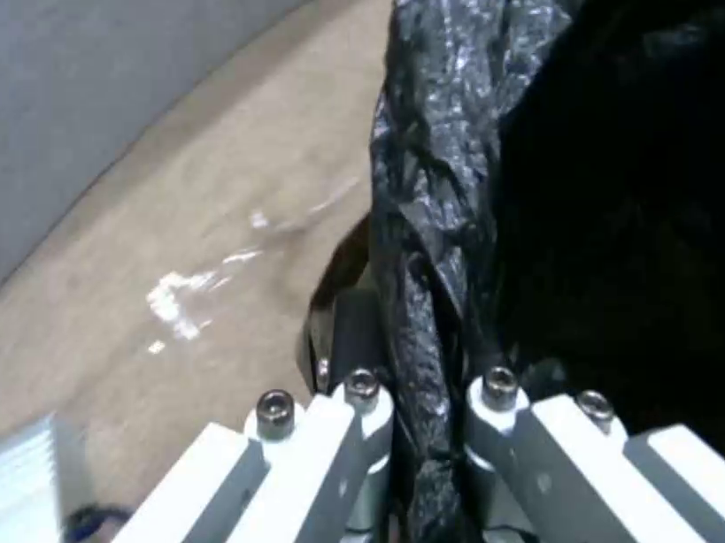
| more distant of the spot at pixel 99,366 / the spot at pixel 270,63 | The spot at pixel 270,63 |
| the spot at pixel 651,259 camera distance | 0.21 m |
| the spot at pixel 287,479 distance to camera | 0.07 m |
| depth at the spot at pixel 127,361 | 0.36 m |
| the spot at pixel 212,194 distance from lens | 0.43 m |
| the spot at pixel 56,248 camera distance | 0.40 m |
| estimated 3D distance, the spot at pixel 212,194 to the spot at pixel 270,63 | 0.15 m |
